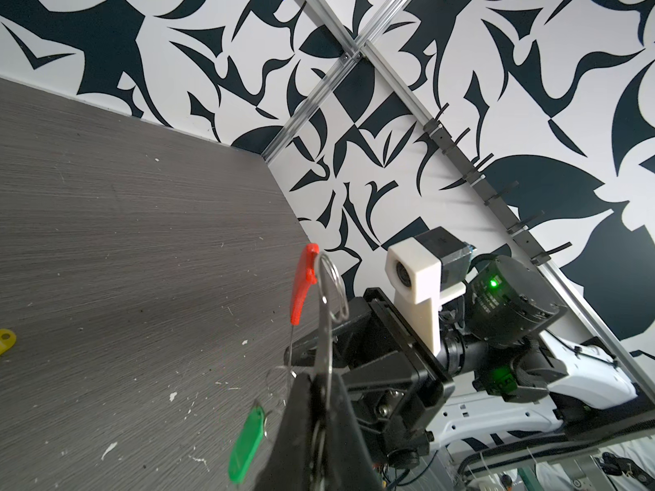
Compute the norm of the vector from point (148,293) to point (247,326). Use cm. No need to be exact. Write numbers in words.

seventeen centimetres

Compute the norm of the vector from point (98,421) to point (334,443). Use cm. No need to be exact. Write numbers in words.

thirty-five centimetres

Compute the norm of the vector from point (11,359) to point (175,177). Use cm. No need to be exact. Write numbers in words.

thirty-eight centimetres

Say which is nearer to the lens: point (148,293) or point (357,119).

point (148,293)

does point (175,177) exceed 26 centimetres in distance from the camera

yes

